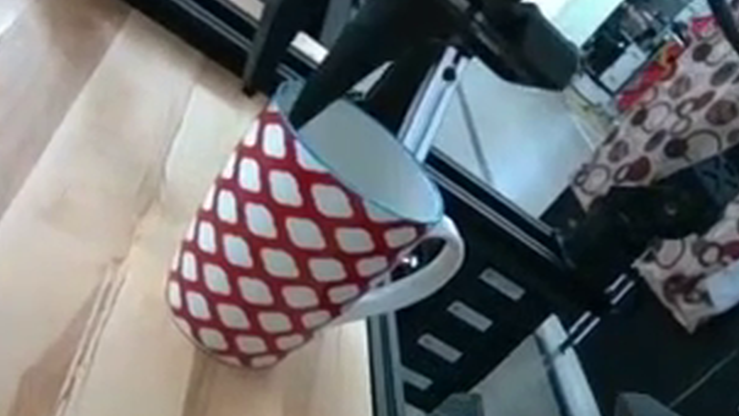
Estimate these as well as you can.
Operator: Compared to pixel x=96, y=378, how much farther from the lens is pixel x=143, y=280, in centimetres? Reply in plain English.
Robot: Taking pixel x=96, y=378 as the reference, pixel x=143, y=280 is farther away by 5.9 cm.
Operator: Find the distance between pixel x=170, y=382 and pixel x=143, y=280. Give it in centimetres. Reply in plain English.
Robot: Measured in 3D, the distance from pixel x=170, y=382 to pixel x=143, y=280 is 5.8 cm.
Operator: Straight-line distance, pixel x=688, y=79 to pixel x=96, y=378, in centimetres? Reply in plain English.
Robot: Going straight from pixel x=688, y=79 to pixel x=96, y=378 covers 296.0 cm.
Operator: What distance separates pixel x=170, y=382 from the camera, in centimetres? Reply in plain English.
Robot: The distance from the camera to pixel x=170, y=382 comes out to 32.3 cm.
Operator: How far into the scene is pixel x=688, y=79, counting from the camera, in centimetres? Reply in plain English.
Robot: From the lens, pixel x=688, y=79 is about 290.4 cm away.
